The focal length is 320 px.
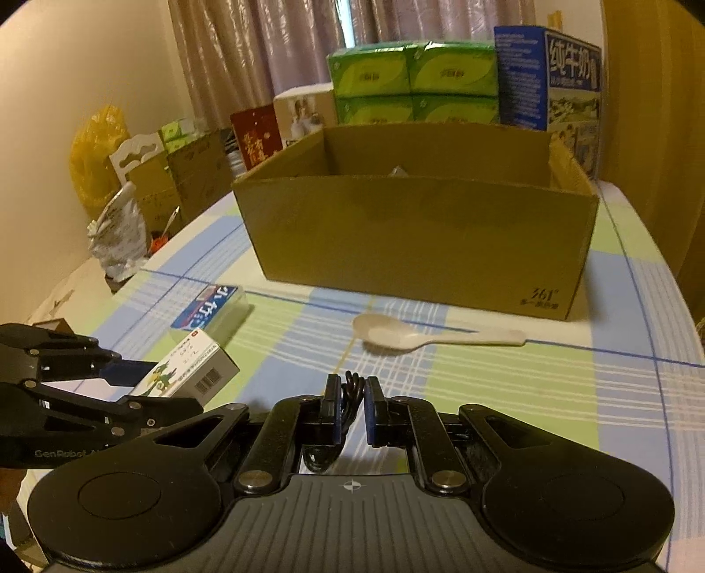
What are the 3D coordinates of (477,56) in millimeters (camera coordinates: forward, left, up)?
(327, -170, 332)

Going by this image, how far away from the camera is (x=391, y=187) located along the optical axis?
9.48 inches

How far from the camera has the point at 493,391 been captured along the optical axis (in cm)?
22.4

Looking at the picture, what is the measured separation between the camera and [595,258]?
31.2 centimetres

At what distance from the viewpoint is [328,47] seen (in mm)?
916

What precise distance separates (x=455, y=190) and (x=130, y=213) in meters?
1.108

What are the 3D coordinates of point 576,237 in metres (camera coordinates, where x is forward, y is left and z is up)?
(0.206, -0.172, 0.050)

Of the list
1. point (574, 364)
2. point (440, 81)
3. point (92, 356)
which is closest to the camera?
point (92, 356)

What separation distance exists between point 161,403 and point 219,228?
420 millimetres

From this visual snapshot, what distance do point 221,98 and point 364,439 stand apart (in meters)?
1.673

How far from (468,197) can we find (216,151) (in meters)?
1.218

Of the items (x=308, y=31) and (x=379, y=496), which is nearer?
(x=379, y=496)

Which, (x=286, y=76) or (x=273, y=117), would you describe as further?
(x=286, y=76)

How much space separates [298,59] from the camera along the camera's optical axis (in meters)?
0.973

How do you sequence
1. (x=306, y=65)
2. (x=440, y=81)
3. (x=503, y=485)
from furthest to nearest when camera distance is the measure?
1. (x=306, y=65)
2. (x=440, y=81)
3. (x=503, y=485)

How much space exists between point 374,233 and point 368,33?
3.256ft

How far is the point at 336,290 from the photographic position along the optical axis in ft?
1.117

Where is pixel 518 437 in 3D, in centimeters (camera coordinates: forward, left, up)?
(7.0, -4.2, -3.4)

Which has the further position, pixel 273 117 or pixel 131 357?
pixel 273 117

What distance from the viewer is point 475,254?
25.4 cm

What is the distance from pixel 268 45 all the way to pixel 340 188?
1.252 metres

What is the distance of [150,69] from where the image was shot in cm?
110.9

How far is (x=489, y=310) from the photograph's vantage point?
0.284m
